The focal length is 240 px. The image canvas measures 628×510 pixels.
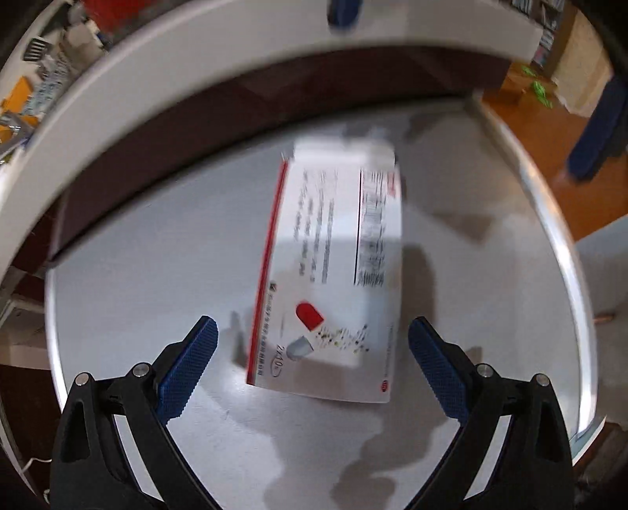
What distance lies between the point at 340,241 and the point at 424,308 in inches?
2.41

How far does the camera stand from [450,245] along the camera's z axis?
0.428 feet

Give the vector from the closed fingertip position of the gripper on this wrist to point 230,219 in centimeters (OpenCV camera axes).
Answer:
(-5.3, -5.9, 2.2)

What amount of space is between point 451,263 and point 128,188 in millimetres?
240

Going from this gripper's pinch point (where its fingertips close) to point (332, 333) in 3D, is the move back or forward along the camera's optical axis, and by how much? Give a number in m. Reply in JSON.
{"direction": "back", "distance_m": 0.026}

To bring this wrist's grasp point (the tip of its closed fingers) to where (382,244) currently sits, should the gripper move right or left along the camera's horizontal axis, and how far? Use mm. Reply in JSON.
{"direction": "right", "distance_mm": 35}

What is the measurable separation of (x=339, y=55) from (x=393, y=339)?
0.498 feet

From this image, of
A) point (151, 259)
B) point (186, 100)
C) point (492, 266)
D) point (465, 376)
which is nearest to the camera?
point (465, 376)

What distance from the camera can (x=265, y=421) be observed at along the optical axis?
113mm

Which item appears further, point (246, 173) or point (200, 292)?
point (246, 173)

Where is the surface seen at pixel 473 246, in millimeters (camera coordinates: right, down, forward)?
(103, -6, 128)

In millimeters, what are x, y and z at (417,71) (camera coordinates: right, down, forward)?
(76, -133, 122)

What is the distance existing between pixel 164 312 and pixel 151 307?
14 mm

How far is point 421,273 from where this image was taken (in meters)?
0.128

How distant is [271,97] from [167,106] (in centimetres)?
6.3

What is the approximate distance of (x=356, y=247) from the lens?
0.115 m

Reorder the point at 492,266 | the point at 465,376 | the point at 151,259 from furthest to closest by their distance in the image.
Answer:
the point at 151,259 → the point at 492,266 → the point at 465,376

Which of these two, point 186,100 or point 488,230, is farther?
point 488,230

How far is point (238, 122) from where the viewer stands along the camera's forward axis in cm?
13.7

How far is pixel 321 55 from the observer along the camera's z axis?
97 mm

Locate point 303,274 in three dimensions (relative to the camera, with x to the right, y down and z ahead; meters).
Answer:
(-0.004, 0.008, 0.114)

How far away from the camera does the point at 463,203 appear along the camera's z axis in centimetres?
13.7

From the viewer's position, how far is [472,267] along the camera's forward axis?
0.124m

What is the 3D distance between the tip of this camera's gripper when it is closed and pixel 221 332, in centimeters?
5.5

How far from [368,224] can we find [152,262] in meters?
0.153

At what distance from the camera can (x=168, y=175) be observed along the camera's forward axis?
6.80 inches

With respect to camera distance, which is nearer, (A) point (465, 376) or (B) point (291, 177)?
(A) point (465, 376)
